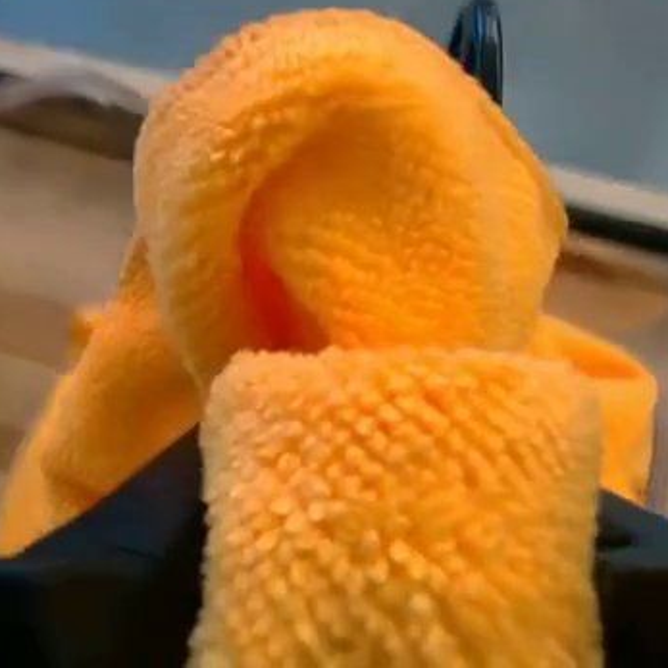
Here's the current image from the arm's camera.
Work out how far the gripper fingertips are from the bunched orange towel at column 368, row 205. 4.1cm
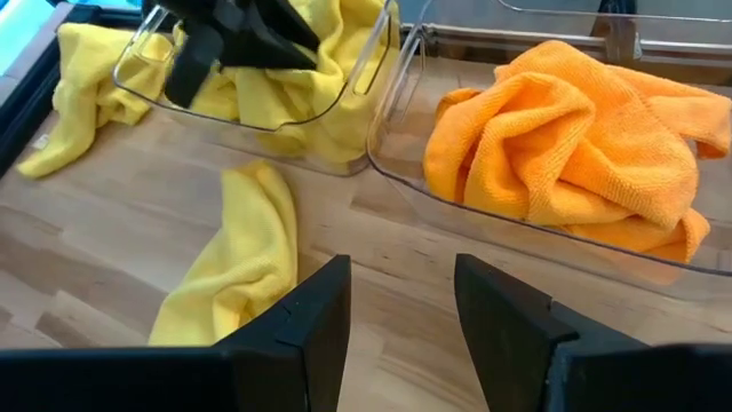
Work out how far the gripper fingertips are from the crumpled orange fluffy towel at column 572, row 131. 16.9cm
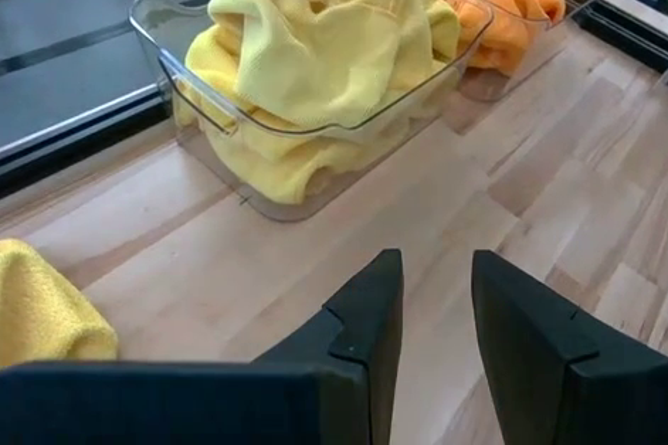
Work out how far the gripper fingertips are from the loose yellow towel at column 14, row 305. 25.2cm
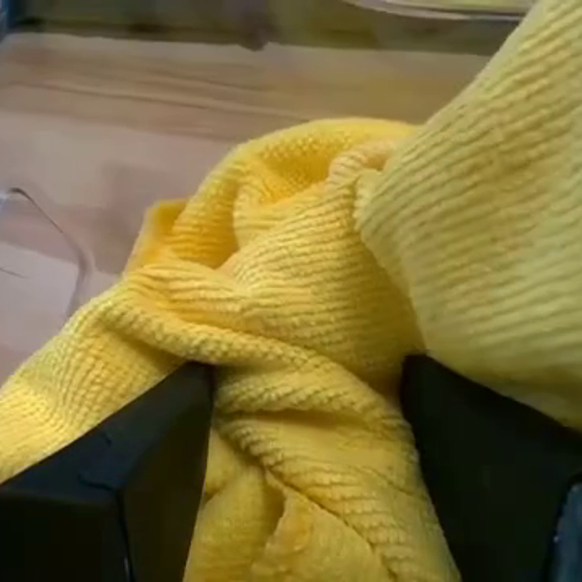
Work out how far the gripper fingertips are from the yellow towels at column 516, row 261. 4.8cm
